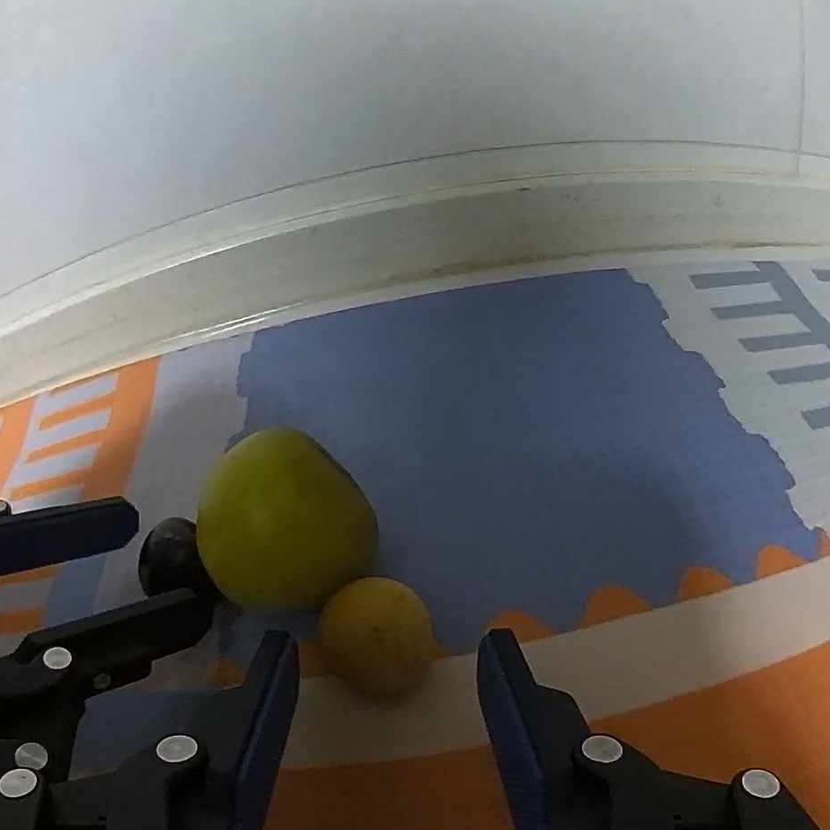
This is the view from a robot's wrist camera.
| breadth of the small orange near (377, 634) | 29 millimeters |
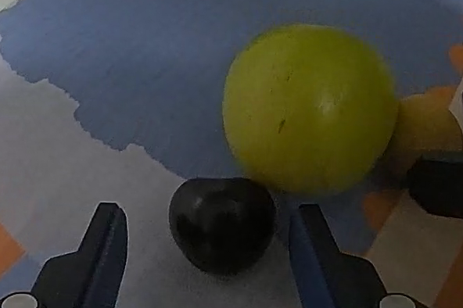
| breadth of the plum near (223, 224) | 28 millimeters |
